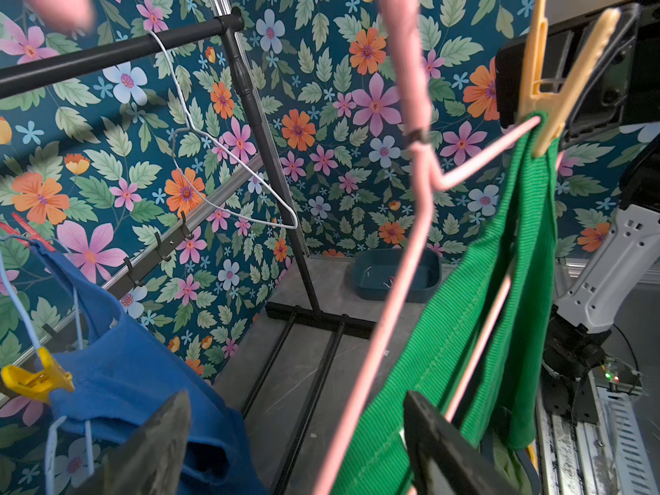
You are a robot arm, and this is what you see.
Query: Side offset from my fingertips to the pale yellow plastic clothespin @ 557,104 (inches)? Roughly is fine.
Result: right: 5 inches
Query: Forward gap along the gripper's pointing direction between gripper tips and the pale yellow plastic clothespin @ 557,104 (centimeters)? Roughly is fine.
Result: 10 centimeters
